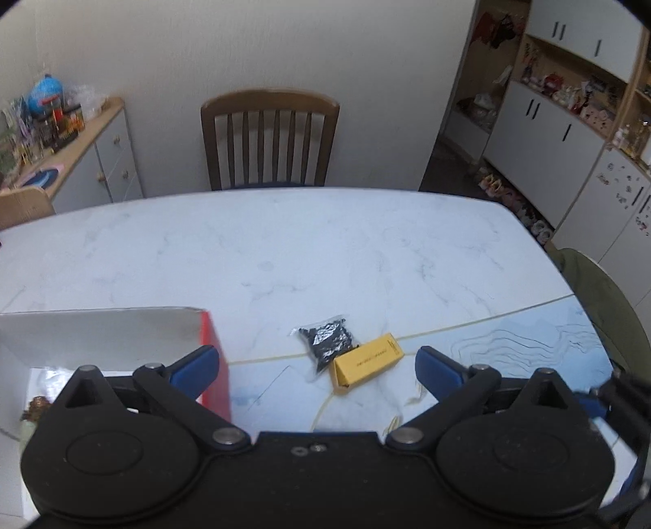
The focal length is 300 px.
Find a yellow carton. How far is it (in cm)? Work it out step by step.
Pixel: (374, 357)
Edges: (358, 347), (372, 377)
Span in the image = √((372 - 358)² + (377 - 347)²) = 33 px
True span ≈ 3.2 cm
Depth = focal length · true span / span in the image = 300 · 3.2 / 33 = 29.1 cm
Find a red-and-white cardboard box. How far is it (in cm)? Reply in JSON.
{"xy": [121, 338], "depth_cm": 21.5}
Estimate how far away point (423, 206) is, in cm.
50.8
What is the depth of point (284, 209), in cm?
45.1
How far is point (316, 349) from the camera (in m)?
0.298
